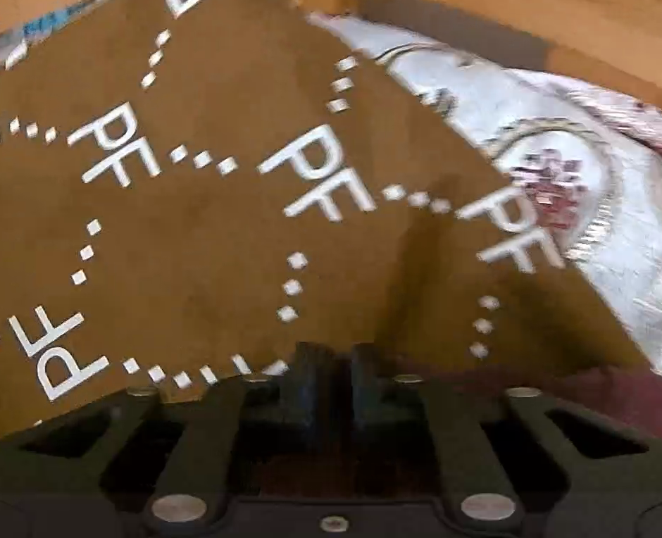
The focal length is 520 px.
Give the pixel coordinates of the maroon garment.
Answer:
(575,396)

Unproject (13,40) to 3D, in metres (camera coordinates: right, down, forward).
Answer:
(-0.237, -0.164, 0.311)

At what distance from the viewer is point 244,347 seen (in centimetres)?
18.2

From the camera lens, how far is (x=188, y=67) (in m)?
0.187

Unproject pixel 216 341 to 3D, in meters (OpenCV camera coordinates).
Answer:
(-0.040, 0.026, 0.182)

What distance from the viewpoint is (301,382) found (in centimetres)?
10.5

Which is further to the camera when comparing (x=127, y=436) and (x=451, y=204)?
(x=451, y=204)

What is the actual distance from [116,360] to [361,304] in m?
0.090

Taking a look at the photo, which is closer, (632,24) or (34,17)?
(632,24)

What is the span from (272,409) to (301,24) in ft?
0.559

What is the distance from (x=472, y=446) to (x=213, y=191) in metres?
0.139

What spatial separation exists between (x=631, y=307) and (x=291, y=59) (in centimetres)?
16.9

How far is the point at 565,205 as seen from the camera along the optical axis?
0.657 feet

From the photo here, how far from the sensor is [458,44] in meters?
0.267

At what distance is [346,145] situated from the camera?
7.33 inches

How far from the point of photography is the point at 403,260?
0.185m

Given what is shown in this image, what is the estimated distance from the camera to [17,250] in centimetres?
17.7

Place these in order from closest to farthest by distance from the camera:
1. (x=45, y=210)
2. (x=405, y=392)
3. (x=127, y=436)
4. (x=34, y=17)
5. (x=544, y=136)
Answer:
(x=127, y=436) → (x=405, y=392) → (x=45, y=210) → (x=544, y=136) → (x=34, y=17)
